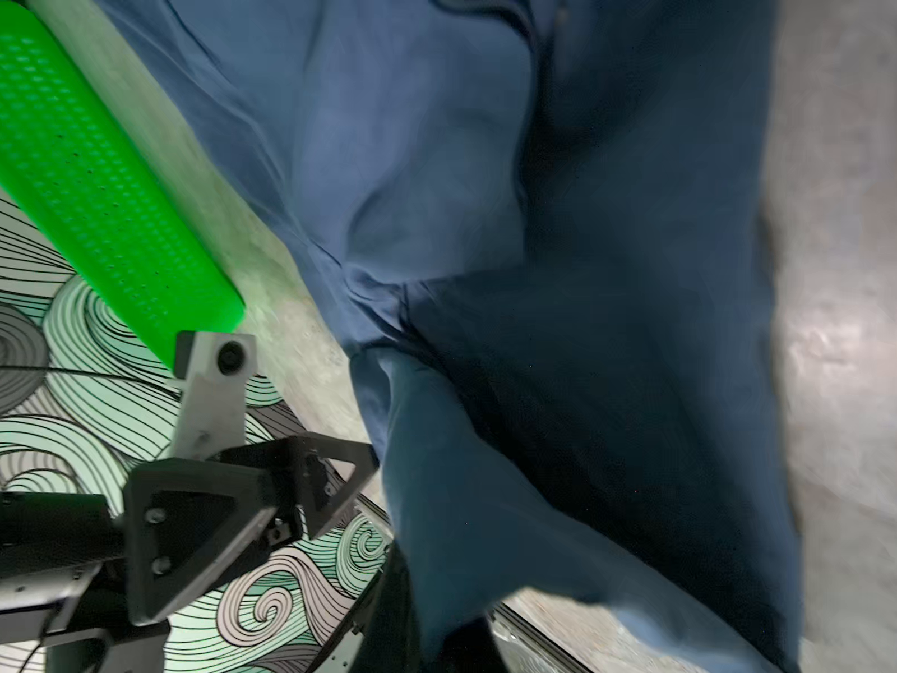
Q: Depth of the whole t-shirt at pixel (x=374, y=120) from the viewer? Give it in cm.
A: 9.3 cm.
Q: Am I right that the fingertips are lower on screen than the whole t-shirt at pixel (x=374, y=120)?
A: Yes.
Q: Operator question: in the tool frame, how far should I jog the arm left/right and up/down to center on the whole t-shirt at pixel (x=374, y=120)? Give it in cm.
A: Left by 1.2 cm, then up by 9.0 cm.
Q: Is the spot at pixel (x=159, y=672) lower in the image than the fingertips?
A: Yes.
